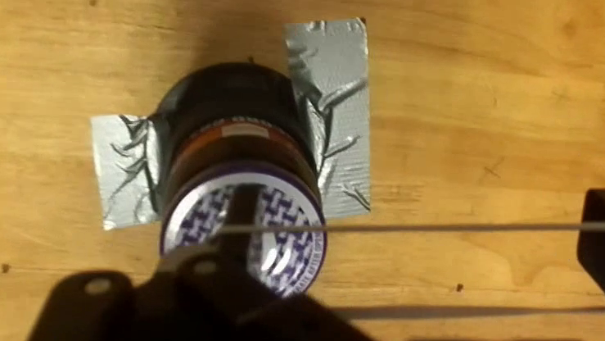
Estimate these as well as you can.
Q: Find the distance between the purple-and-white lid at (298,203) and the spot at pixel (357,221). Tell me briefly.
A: 0.162 metres
